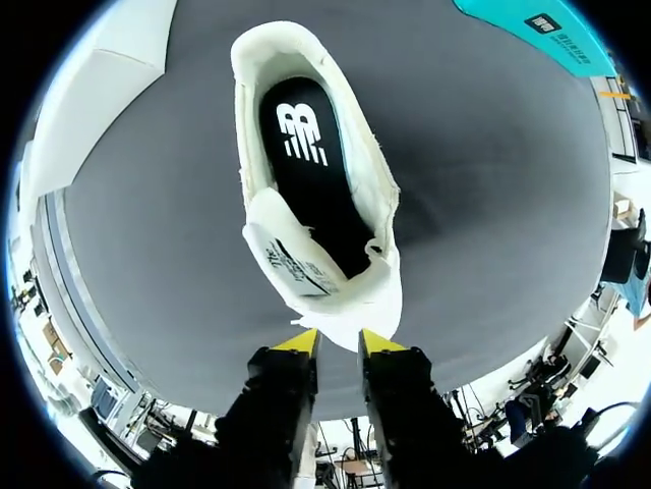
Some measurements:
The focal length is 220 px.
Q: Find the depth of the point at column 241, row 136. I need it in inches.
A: About 4.2 inches.
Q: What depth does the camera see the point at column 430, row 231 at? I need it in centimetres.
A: About 21.9 centimetres.
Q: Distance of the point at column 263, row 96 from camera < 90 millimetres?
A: No.
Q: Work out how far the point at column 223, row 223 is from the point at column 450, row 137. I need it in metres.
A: About 0.260 metres.
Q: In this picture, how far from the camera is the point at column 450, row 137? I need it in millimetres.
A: About 182 millimetres.
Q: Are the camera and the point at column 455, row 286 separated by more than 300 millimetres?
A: No.
